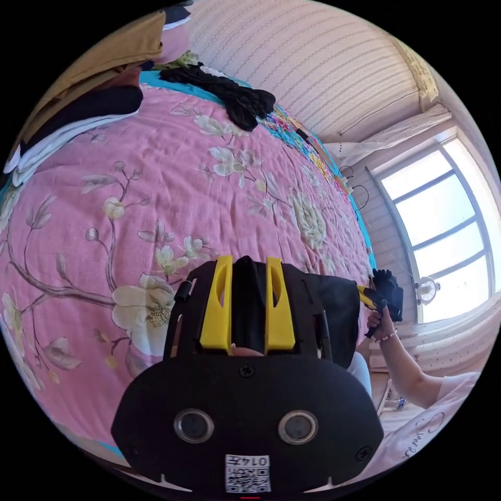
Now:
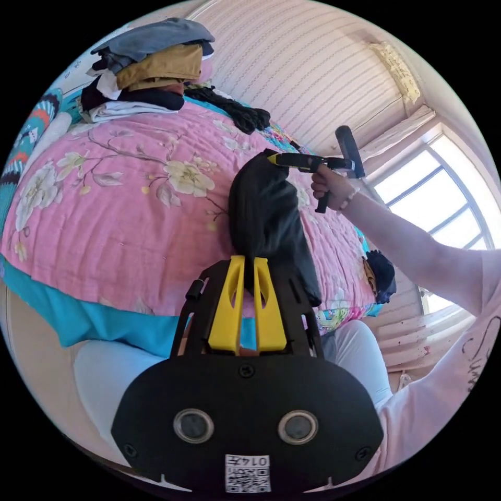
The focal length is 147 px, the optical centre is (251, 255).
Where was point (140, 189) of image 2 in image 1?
[106, 368]
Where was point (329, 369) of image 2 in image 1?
on the gripper
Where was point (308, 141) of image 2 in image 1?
[313, 124]
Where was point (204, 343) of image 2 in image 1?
on the gripper
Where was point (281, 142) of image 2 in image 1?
[287, 132]
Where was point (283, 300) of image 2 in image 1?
on the gripper
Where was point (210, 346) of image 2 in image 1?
on the gripper
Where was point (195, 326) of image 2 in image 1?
on the gripper
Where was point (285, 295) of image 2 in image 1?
on the gripper
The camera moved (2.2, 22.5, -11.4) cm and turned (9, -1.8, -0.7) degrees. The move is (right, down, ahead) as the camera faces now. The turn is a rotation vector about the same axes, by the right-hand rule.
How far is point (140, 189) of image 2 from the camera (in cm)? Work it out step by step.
In image 1: (106, 368)
Lens distortion: too large to triangulate
Estimated depth ≈ 17.3 cm
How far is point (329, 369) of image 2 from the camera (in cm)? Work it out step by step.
In image 1: it moves with the camera, so can't triangulate
Estimated depth ≈ 4.4 cm
